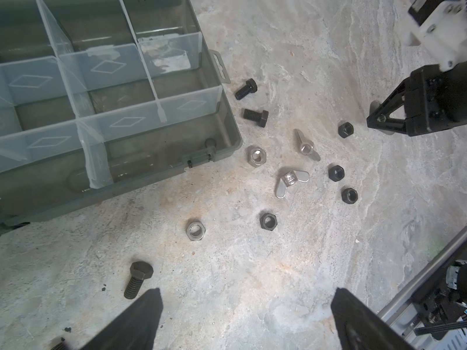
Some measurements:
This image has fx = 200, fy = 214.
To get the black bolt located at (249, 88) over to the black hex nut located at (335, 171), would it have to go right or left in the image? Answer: right
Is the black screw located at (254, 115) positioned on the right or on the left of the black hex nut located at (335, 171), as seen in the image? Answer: left
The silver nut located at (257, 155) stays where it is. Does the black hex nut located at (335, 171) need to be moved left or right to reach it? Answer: left
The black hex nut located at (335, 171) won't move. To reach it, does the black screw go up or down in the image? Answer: down
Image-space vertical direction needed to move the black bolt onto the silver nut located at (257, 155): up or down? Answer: down
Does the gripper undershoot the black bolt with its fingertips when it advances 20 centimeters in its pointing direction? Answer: yes
